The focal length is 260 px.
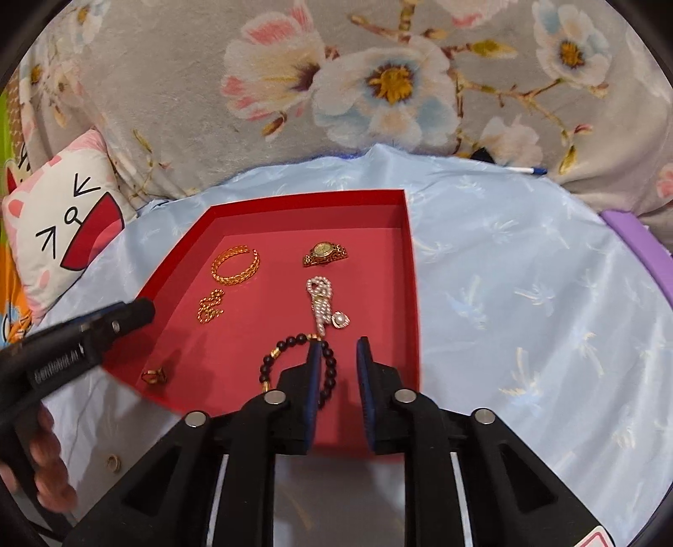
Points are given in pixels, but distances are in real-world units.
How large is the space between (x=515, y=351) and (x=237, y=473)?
19.9 centimetres

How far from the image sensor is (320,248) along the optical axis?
0.257 m

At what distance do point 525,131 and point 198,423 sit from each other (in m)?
0.503

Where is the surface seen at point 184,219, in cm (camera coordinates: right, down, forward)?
(-25.0, -10.3, 36.3)

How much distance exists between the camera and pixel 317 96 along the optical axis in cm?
31.7

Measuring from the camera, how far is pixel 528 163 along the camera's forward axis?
0.330 m

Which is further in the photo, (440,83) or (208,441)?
(440,83)

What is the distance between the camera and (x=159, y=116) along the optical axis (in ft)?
1.053

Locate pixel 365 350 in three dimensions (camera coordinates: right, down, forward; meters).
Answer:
(0.012, 0.029, 0.108)

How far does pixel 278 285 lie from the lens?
0.818 ft

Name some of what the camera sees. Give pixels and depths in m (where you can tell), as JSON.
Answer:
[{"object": "small gold ring", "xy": [112, 463]}, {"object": "gold bangle", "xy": [236, 263]}, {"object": "gold earring", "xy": [154, 375], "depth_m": 0.180}, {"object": "gold watch", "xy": [325, 253], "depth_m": 0.250}, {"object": "dark bead bracelet", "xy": [295, 362]}, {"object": "red tray", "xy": [410, 261], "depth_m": 0.184}]

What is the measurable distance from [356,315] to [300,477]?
131 mm

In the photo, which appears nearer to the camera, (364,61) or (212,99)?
(364,61)

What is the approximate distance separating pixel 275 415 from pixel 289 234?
25.9cm

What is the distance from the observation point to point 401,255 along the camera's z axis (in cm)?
25.3

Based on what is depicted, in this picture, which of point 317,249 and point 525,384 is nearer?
point 525,384

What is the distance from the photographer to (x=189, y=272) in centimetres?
26.6

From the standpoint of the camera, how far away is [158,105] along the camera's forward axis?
11.89 inches
